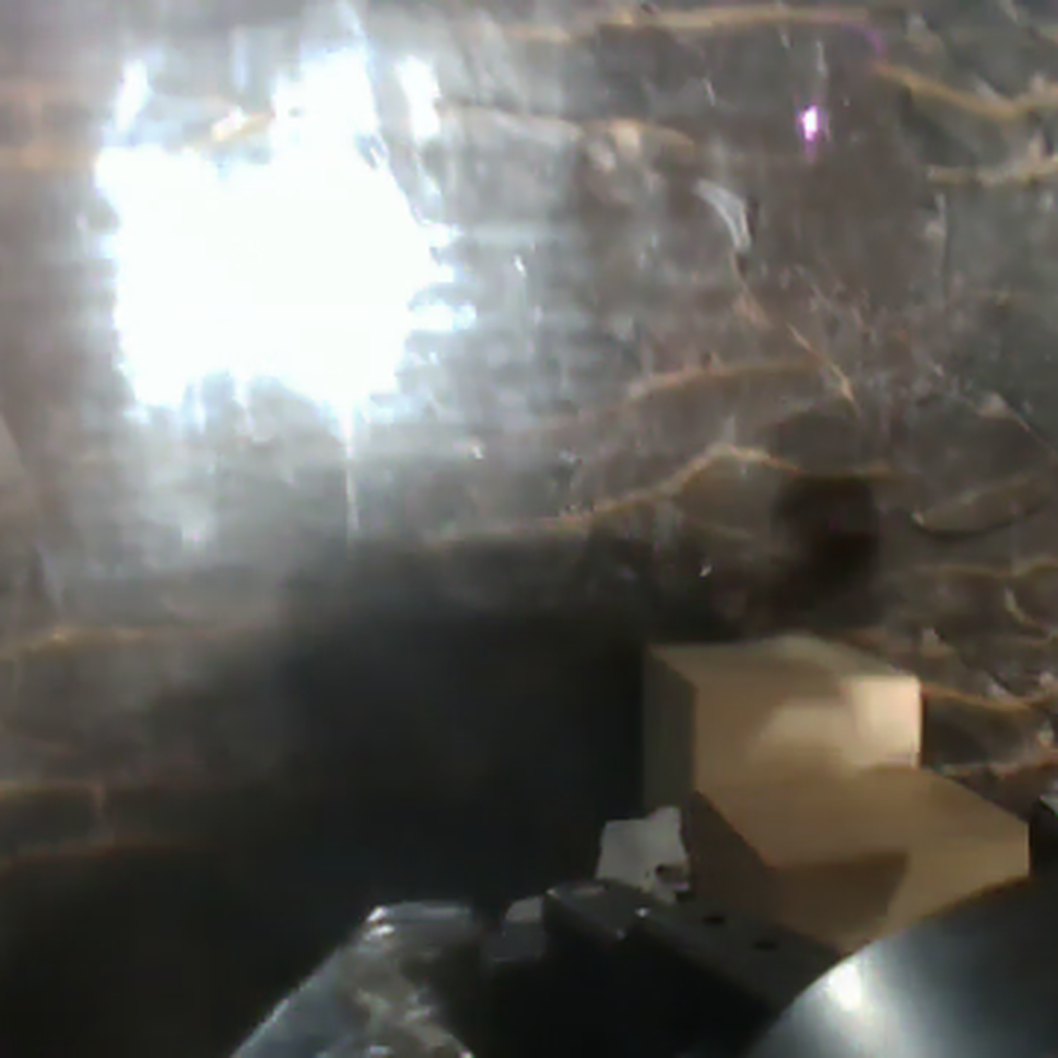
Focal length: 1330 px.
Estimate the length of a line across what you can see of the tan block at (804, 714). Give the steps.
Actual size ≈ 6.4 cm
Edge pixels: (644, 730), (919, 704)
Size in pixels = √((919 - 644)² + (730 - 704)²) = 276 px
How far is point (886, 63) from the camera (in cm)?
31.9
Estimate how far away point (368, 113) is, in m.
0.296
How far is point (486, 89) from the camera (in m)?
0.300
